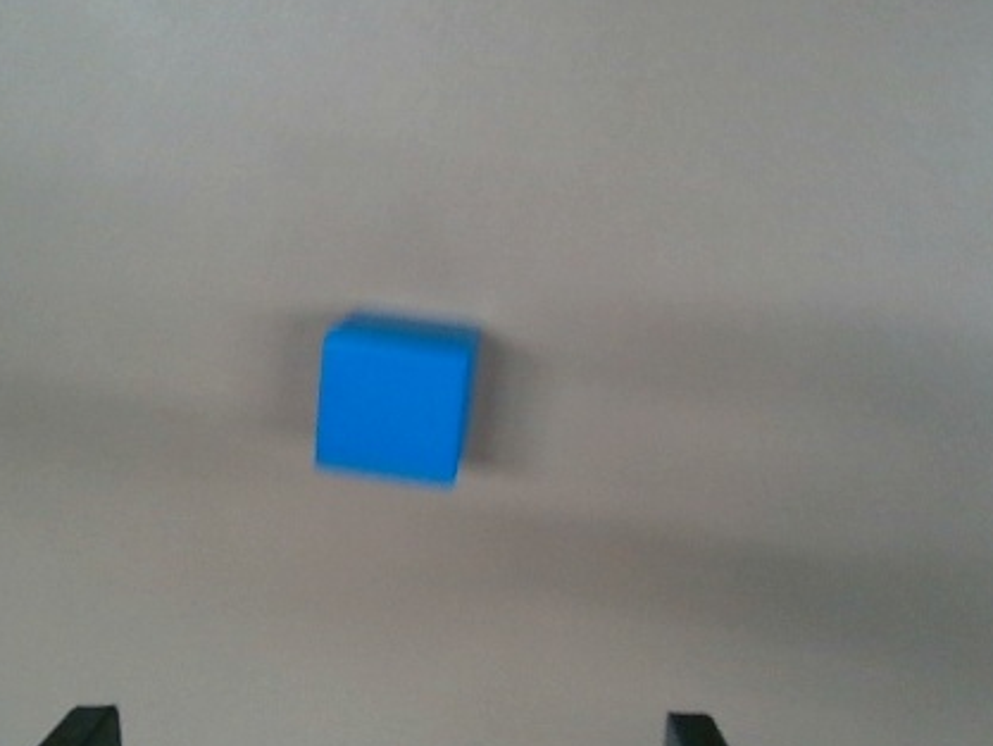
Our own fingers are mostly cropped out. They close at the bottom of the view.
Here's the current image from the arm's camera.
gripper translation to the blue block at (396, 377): left by 0 inches / up by 2 inches / forward by 5 inches
